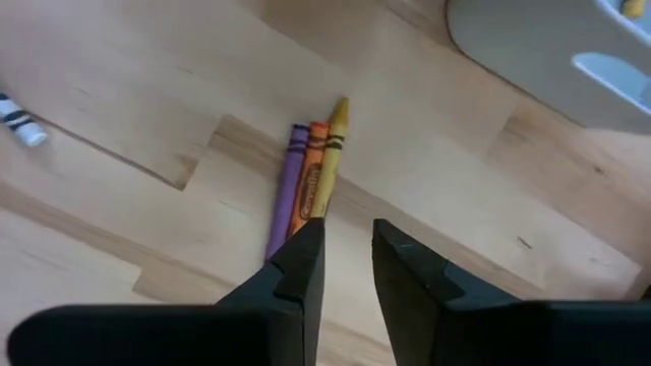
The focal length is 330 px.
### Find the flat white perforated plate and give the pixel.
Can't see any flat white perforated plate.

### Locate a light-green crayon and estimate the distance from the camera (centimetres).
Not in the image.

